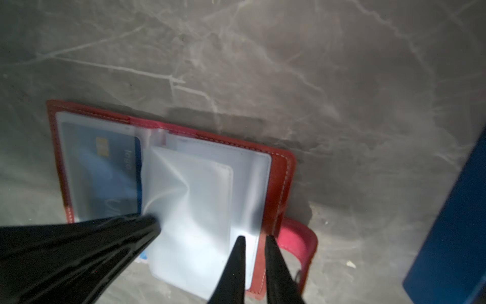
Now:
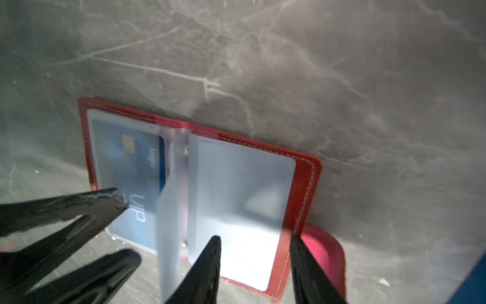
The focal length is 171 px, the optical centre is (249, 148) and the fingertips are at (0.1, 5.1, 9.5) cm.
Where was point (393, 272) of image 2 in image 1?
[357, 254]
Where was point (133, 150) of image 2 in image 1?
[107, 152]
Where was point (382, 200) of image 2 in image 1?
[342, 185]
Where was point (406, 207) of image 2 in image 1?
[363, 191]
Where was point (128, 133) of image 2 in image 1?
[102, 135]
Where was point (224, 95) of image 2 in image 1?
[190, 92]
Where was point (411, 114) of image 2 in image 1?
[359, 105]
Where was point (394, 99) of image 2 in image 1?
[344, 90]
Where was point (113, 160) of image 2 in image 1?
[86, 164]
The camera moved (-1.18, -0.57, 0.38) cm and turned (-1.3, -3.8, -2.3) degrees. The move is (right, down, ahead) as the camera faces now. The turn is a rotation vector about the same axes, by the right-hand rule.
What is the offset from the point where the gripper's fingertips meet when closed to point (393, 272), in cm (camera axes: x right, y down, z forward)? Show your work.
Same point in image 1: (357, 254)
Lens distortion: small
Without the rotation = (357, 254) rotated by (1.3, 3.8, 2.3) degrees = (367, 258)
Shift in x = 367 - 393 = -26 px
Pixels from centre = 367 - 249 = 118 px
Depth = (focal length * move right - pixels from centre * move ahead) / shift = (171 * (-1.18) - 118 * 0.38) / (-26) = (-201.78 - 44.84) / (-26) = -246.62 / (-26) = 9.5 cm
Right of the camera: about 8.0 cm
Down from the camera: about 6.5 cm
From the fingertips = (right, down, depth) - fingertips = (8.0, 6.5, 9.5) - (0.1, 5.1, 9.5) = (7.9, 1.4, 0.0) cm
Between the fingers? no
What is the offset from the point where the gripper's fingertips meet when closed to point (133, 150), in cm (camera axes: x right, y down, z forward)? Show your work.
Same point in image 1: (107, 152)
Lens distortion: small
Without the rotation = (107, 152) rotated by (1.3, 3.8, 2.3) degrees = (125, 143)
Shift in x = 125 - 133 = -8 px, too small to triangulate
Depth: about 10.9 cm
Right of the camera = (x - centre x) * depth / focal length = (133 - 249) * 10.9 / 171 = -7.4 cm
Down from the camera = (y - centre y) * depth / focal length = (150 - 148) * 10.9 / 171 = 0.1 cm
From the fingertips = (right, down, depth) - fingertips = (-7.4, 0.1, 10.9) - (0.1, 5.1, 9.5) = (-7.5, -5.0, 1.4) cm
Between the fingers? no
